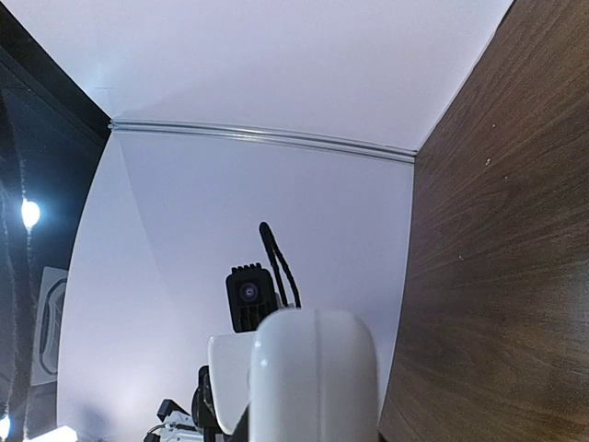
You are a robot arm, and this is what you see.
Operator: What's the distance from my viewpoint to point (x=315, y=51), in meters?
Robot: about 0.511 m
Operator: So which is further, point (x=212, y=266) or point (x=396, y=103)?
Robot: point (x=212, y=266)
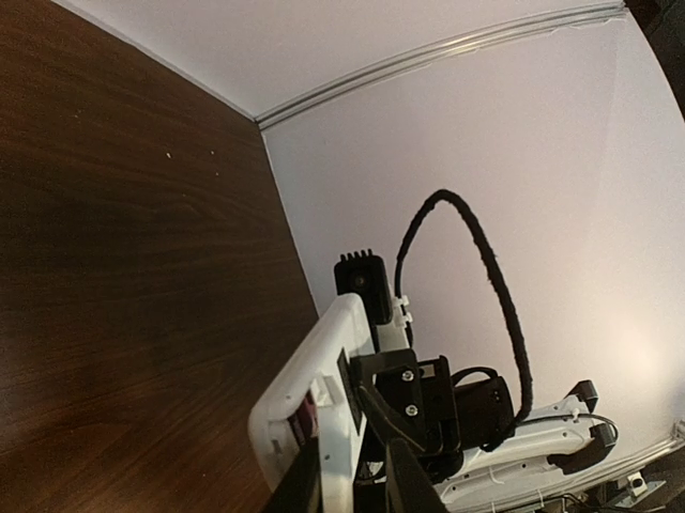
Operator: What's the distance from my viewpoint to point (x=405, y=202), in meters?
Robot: about 0.711 m
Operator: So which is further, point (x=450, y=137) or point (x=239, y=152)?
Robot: point (x=450, y=137)
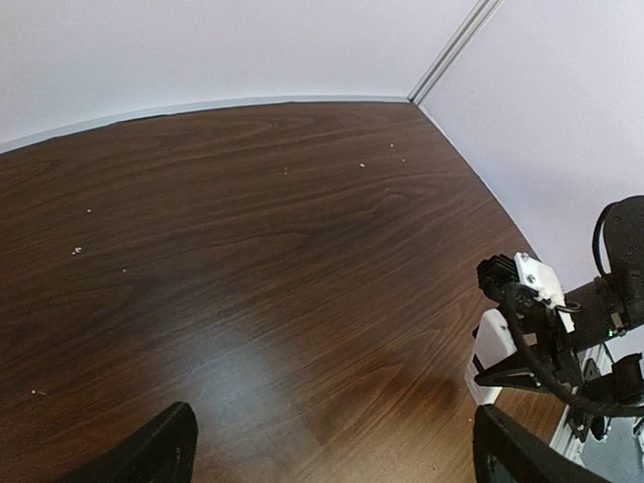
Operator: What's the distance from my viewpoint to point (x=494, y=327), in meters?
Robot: about 0.279 m
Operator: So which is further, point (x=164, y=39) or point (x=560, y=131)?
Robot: point (x=560, y=131)
